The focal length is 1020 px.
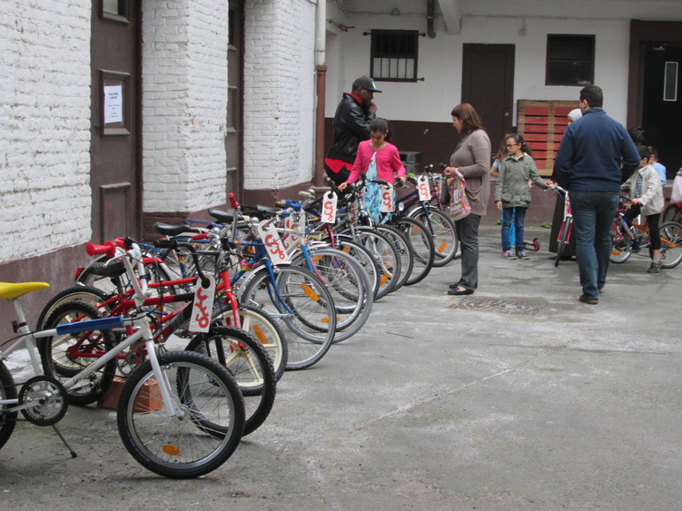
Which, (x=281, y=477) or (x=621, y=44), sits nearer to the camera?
(x=281, y=477)

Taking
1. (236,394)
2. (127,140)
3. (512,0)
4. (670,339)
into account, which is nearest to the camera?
(236,394)

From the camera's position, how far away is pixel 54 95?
23.8ft

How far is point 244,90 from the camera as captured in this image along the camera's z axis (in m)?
12.9

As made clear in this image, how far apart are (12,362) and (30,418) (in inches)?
16.0

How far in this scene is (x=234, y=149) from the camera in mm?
12697

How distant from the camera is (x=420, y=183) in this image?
391 inches

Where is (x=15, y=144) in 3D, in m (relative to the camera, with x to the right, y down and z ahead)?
(-2.15, -0.73, 6.72)

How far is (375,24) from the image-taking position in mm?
17359

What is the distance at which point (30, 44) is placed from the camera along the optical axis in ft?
22.5

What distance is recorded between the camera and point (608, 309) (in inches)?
356

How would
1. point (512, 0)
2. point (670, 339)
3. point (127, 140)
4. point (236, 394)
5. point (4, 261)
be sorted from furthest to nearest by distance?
point (512, 0) > point (127, 140) > point (670, 339) > point (4, 261) > point (236, 394)

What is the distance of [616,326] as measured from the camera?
8278 millimetres

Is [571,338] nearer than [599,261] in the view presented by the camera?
Yes

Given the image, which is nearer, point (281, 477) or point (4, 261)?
point (281, 477)

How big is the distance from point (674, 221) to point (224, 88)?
21.3 ft

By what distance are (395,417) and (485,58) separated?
41.5 ft

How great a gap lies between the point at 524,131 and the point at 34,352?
1349cm

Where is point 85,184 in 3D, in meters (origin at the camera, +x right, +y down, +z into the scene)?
(-1.96, -0.54, 7.80)

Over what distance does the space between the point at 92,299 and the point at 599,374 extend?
3260 mm

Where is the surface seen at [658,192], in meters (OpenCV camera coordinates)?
(3.49, -0.69, 11.15)

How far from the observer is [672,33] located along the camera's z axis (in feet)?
55.2

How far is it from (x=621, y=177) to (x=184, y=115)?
13.5ft
